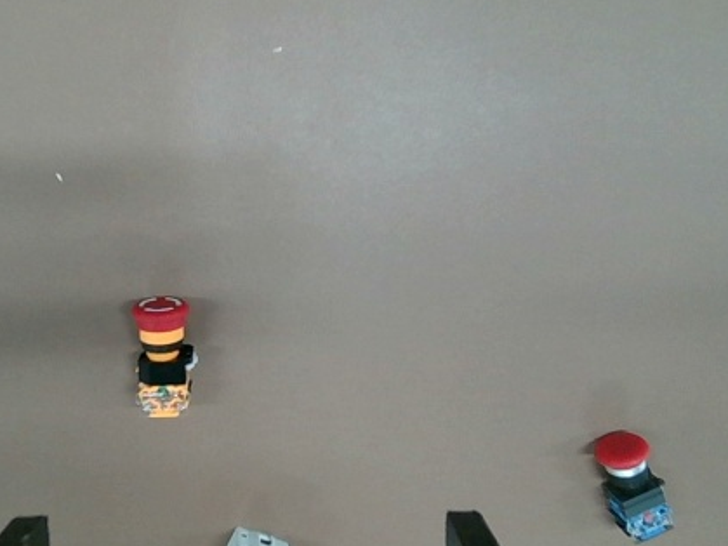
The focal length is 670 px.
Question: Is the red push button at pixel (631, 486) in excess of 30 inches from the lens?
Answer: No

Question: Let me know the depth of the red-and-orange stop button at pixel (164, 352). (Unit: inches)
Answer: Approximately 17.1 inches

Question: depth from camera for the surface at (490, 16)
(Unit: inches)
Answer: Approximately 18.2 inches

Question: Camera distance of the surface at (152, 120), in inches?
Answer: Approximately 17.0 inches

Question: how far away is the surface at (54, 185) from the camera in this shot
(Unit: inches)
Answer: Approximately 16.8 inches

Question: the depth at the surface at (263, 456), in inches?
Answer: Approximately 19.4 inches

